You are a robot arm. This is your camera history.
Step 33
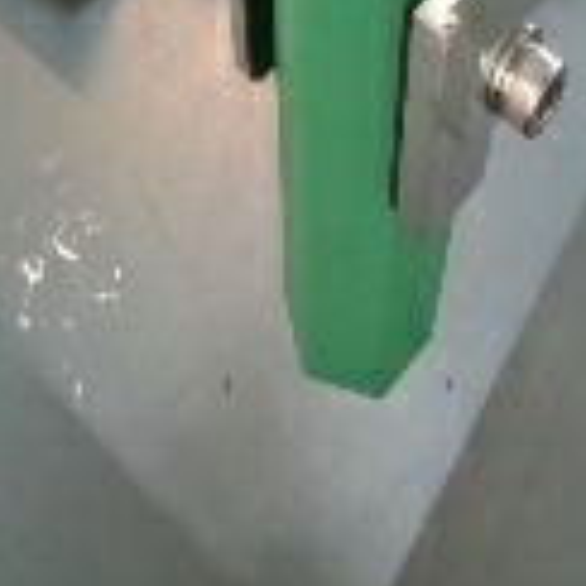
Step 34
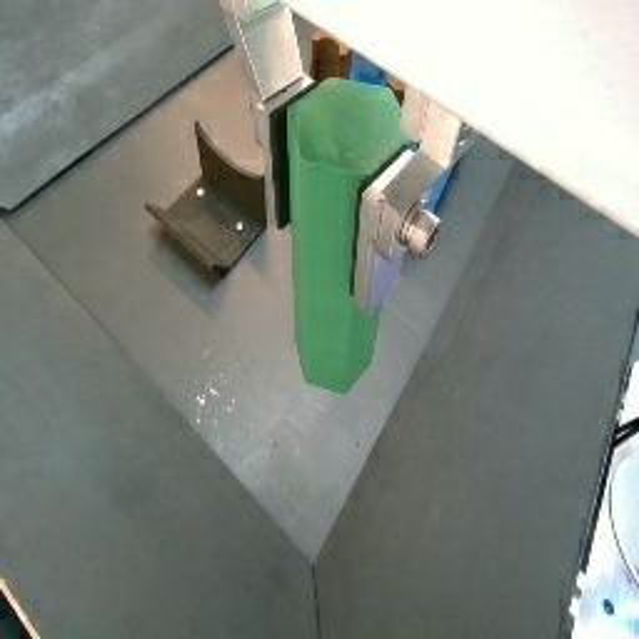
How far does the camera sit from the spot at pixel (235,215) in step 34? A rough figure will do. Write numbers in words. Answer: Fifty-four centimetres
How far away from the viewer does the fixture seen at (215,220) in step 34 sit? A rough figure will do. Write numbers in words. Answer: Fifty-four centimetres
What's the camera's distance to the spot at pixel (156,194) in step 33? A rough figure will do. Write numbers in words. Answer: Thirty-four centimetres
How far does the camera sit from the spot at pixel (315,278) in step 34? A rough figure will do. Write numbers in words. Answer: Fourteen centimetres
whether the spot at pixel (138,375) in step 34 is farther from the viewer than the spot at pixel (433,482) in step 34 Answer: Yes
